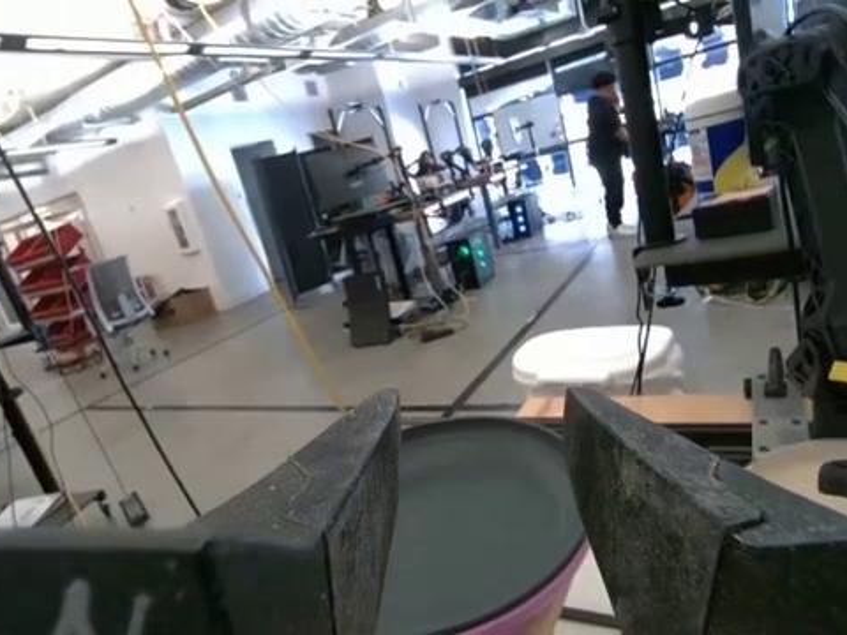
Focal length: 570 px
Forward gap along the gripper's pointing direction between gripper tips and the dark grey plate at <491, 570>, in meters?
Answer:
~0.135 meters
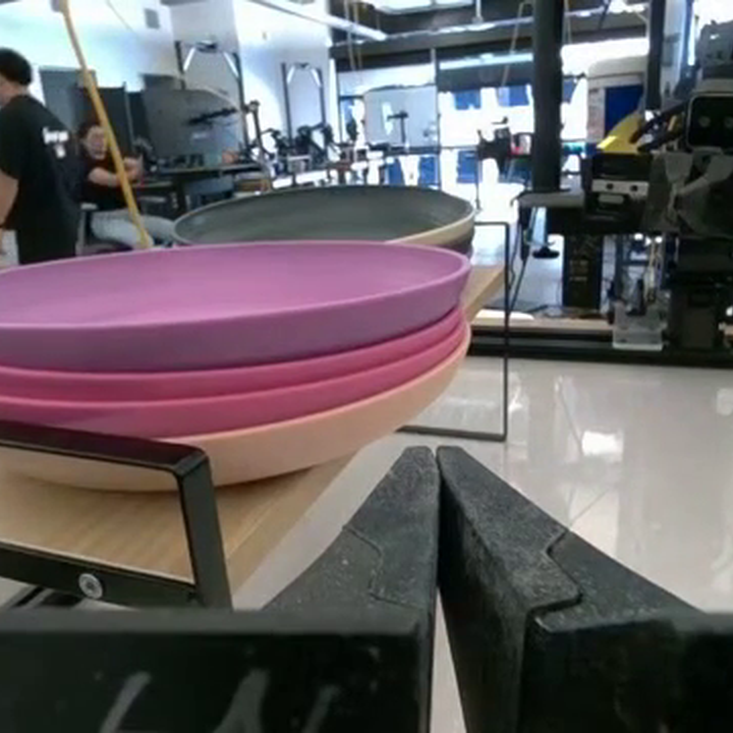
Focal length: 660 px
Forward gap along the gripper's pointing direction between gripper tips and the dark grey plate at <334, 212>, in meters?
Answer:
~0.409 meters
